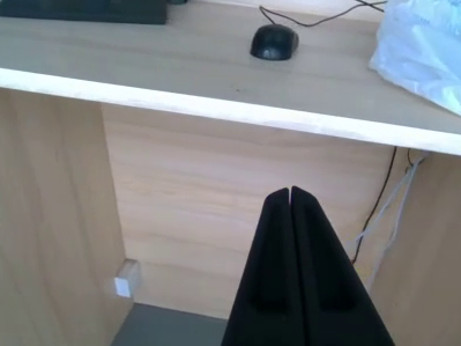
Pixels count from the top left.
Width-wise, the black mouse comes in at 5.6 cm.
